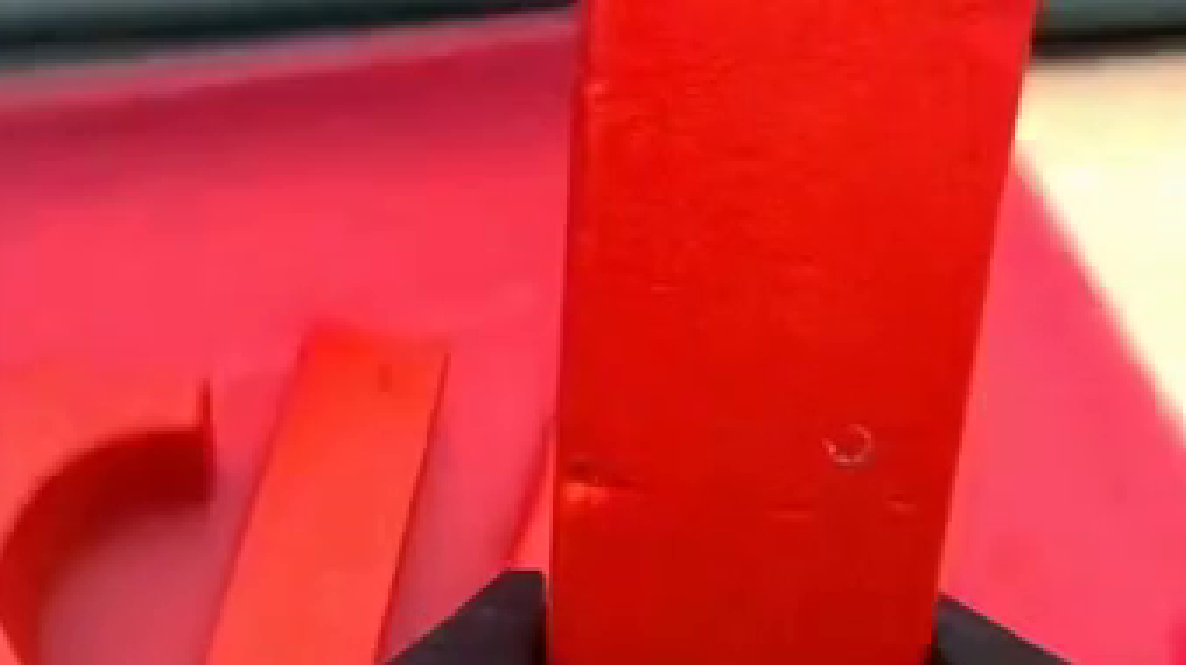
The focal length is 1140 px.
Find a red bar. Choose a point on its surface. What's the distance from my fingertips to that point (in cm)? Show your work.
Where the fingertips would meet: at (709, 643), depth: about 11.0 cm
Red bar: at (788, 330), depth: about 7.6 cm
Ahead = object depth - fingertip depth = 7.6 - 11.0 = -3.4 cm
Right of the fingertips: about 0.2 cm
Down from the fingertips: about -2.7 cm
Distance = sqrt(ahead^2 + right^2 + down^2) = sqrt((-3.4)^2 + 0.2^2 + (-2.7)^2) = 4.3 cm
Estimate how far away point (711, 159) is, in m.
0.073
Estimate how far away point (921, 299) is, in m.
0.076
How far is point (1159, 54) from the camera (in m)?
0.300
